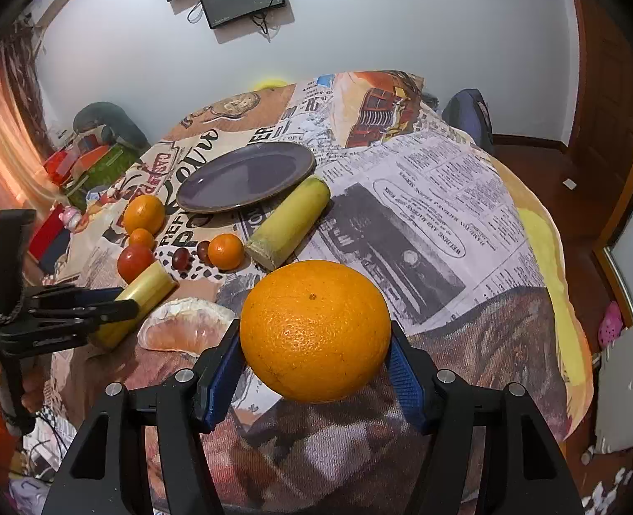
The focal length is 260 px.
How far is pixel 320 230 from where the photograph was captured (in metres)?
0.242

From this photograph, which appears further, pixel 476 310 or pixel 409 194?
pixel 409 194

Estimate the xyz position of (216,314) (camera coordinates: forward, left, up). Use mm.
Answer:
(172, 72, -41)

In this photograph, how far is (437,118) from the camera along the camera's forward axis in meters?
0.388

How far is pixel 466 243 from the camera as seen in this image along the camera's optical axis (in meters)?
0.192

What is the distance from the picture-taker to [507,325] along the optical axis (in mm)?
141

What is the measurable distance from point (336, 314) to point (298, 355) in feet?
0.061

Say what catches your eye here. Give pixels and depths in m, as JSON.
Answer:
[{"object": "orange", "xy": [316, 330], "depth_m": 0.081}]

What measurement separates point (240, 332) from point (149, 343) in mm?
135

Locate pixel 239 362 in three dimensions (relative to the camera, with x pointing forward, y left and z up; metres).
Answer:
(0.094, 0.031, -0.042)

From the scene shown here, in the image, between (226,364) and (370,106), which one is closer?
(226,364)

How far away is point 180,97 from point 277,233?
4.877ft

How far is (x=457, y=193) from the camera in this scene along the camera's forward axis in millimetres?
239

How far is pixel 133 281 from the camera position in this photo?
0.669 feet

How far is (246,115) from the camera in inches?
20.47

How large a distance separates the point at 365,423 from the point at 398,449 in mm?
27

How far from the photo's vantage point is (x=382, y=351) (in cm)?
8.8

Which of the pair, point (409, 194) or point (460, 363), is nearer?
point (460, 363)
